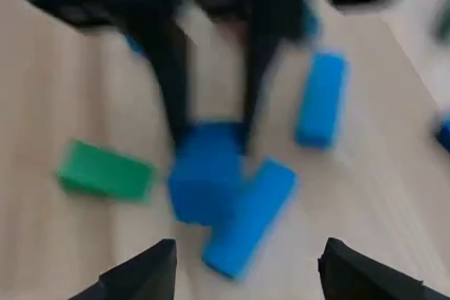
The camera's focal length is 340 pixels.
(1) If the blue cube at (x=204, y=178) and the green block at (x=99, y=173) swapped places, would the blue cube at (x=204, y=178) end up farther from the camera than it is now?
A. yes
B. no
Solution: A.
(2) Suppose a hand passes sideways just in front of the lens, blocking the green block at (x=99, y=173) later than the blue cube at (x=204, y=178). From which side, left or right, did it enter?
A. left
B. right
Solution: B.
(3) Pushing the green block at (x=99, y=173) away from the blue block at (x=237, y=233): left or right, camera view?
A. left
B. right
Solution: A.
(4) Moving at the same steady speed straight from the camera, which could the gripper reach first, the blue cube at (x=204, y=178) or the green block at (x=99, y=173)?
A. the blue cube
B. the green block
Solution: A.
